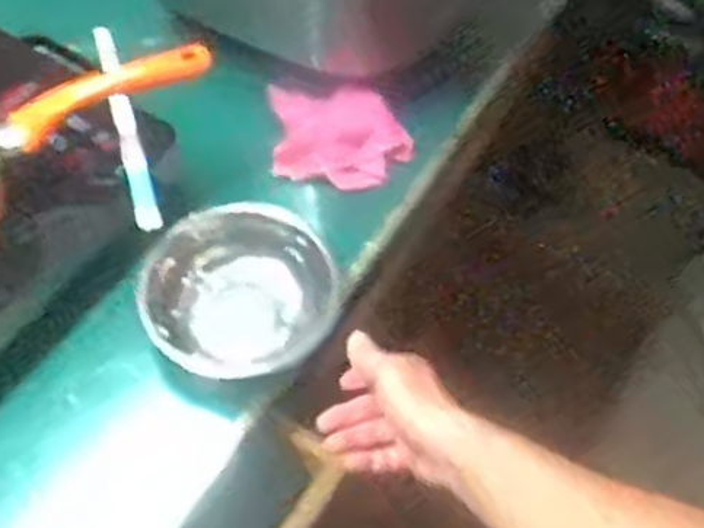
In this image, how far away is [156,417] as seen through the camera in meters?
0.767

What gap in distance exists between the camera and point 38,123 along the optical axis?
29.37 inches

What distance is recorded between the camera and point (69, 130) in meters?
0.817

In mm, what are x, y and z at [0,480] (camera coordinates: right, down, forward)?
(-277, 171, 712)

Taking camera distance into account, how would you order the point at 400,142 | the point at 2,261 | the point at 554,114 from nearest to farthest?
1. the point at 2,261
2. the point at 554,114
3. the point at 400,142

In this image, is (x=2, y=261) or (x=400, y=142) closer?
(x=2, y=261)

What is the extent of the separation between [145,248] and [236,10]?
0.296m

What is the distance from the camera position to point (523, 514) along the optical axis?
53.3 cm

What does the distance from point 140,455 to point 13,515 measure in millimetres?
107

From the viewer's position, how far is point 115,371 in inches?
29.91

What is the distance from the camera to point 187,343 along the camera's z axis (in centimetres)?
76.1

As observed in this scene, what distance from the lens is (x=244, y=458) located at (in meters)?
0.782

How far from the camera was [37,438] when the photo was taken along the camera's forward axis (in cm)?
73.2

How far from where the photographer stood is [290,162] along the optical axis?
88.5 cm

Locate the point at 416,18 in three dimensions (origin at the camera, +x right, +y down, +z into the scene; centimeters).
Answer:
(6.4, -24.3, 88.7)

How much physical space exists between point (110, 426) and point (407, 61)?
17.91 inches

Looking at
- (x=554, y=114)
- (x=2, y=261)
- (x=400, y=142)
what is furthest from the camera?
(x=400, y=142)

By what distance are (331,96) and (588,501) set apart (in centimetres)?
54.1

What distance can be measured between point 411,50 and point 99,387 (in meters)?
0.444

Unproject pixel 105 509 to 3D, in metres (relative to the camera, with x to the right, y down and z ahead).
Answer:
(-0.204, 0.203, 0.745)

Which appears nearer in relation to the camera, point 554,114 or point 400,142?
point 554,114

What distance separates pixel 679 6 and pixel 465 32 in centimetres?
107.6

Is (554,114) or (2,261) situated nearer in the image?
(2,261)
